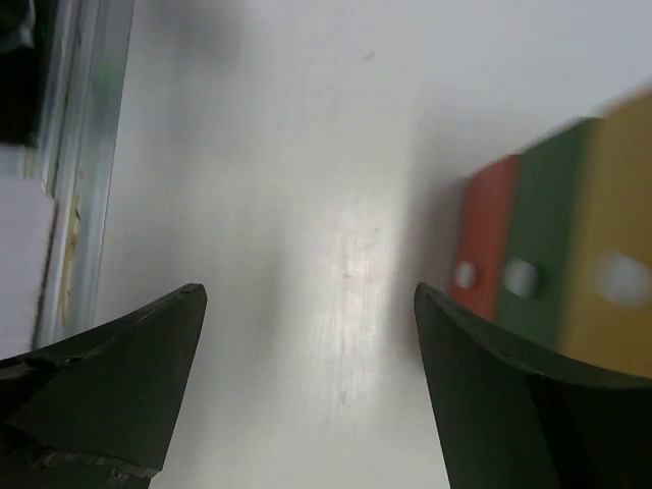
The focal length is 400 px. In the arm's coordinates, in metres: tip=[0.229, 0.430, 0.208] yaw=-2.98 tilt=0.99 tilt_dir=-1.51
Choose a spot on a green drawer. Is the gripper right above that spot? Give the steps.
Green drawer: at (551, 165)
Where the gripper would land: (286, 292)
Offset right in the picture ≈ 0.161 m
Offset up in the picture ≈ 0.081 m
Picture right, in the arm's axes = (cos(yaw), sin(yaw)) = (cos(-2.98), sin(-2.98)) = (-0.987, -0.161)
Picture up, in the arm's axes = (-sin(yaw), cos(yaw)) = (0.161, -0.987)
Move = offset right × picture right + offset up × picture up = 0.161 × (-0.987, -0.161) + 0.081 × (0.161, -0.987) = (-0.146, -0.106) m
Goal = tip + move = (0.229, 0.430) + (-0.146, -0.106) = (0.083, 0.324) m
Distance to move = √((-0.146)² + (-0.106)²) = 0.180 m
Lined up (within 0.02 m)? 0.180 ≥ 0.02, so no
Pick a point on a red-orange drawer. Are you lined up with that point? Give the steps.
Red-orange drawer: at (490, 191)
Where the gripper would land: (286, 292)
Offset right in the picture ≈ 0.160 m
Offset up in the picture ≈ 0.082 m
Picture right, in the arm's axes = (cos(yaw), sin(yaw)) = (cos(-2.98), sin(-2.98)) = (-0.987, -0.161)
Picture up, in the arm's axes = (-sin(yaw), cos(yaw)) = (0.161, -0.987)
Move = offset right × picture right + offset up × picture up = 0.160 × (-0.987, -0.161) + 0.082 × (0.161, -0.987) = (-0.145, -0.107) m
Goal = tip + move = (0.229, 0.430) + (-0.145, -0.107) = (0.084, 0.323) m
Distance to move = √((-0.145)² + (-0.107)²) = 0.180 m
Lined up (within 0.02 m)? 0.180 ≥ 0.02, so no
